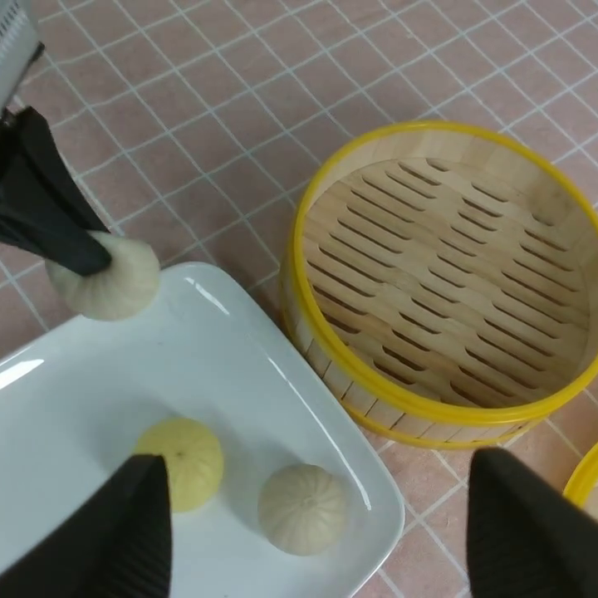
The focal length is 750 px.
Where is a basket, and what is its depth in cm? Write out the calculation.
Location: (453, 279)
Opposite edges: (342, 149), (550, 412)
Size in the image = sqrt((550 - 342)^2 + (412 - 149)^2) = 335 px
True size ≈ 22.4 cm
Distance = focal length * true size / size in the image = 750 * 22.4 / 335 = 50.1 cm
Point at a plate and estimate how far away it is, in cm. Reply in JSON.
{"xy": [17, 443], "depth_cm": 46.7}
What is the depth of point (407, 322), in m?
0.515
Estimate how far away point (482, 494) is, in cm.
10.9
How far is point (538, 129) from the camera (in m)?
0.647
